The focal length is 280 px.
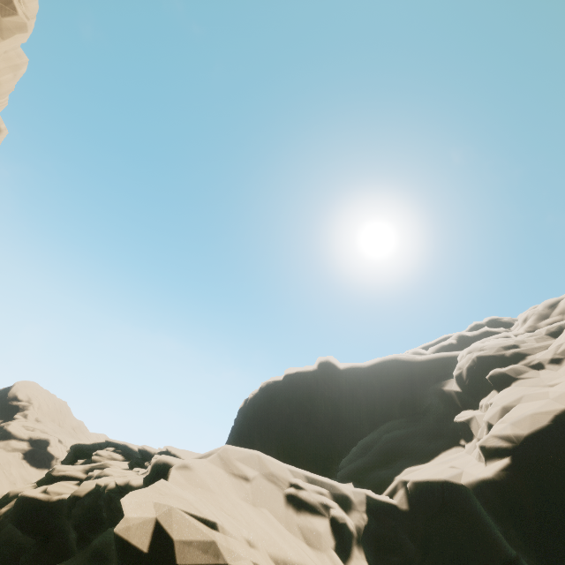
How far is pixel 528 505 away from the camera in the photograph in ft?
27.8

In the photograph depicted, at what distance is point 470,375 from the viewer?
19.1 metres

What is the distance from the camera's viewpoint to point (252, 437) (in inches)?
1206

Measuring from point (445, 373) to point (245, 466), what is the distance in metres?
22.7

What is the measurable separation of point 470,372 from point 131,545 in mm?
21703

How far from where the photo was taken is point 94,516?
9.30 metres

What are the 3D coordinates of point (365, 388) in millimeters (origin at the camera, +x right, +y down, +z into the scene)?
(8090, 10426, 27688)

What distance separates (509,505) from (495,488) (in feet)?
1.79

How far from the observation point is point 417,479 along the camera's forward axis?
12.0m

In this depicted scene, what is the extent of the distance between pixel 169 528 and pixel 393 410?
24.0 m

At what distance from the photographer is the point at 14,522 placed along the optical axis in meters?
11.5

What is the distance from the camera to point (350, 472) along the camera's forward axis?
51.7 ft

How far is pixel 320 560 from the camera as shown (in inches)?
305

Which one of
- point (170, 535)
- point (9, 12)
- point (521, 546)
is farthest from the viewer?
point (9, 12)

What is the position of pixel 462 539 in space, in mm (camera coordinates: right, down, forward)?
(6031, 8640, 9484)

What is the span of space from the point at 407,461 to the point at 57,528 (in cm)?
1596

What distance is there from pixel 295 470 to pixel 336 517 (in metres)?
1.92

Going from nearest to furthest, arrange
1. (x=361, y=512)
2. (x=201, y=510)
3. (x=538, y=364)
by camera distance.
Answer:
(x=201, y=510) → (x=361, y=512) → (x=538, y=364)

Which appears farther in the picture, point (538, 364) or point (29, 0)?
point (29, 0)

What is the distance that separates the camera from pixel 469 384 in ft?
60.8

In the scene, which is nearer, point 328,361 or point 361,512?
point 361,512

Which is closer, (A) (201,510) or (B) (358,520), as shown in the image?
(A) (201,510)

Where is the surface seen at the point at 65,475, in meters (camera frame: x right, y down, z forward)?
(-10.49, 9.34, 13.67)
